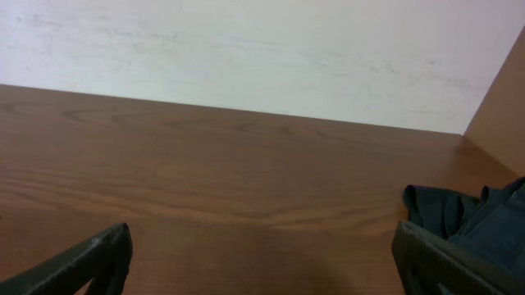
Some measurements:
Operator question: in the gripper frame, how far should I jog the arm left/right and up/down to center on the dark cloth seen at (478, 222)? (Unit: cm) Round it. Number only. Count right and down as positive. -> 26, 14
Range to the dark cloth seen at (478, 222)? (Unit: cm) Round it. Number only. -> 32
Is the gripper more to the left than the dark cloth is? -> yes
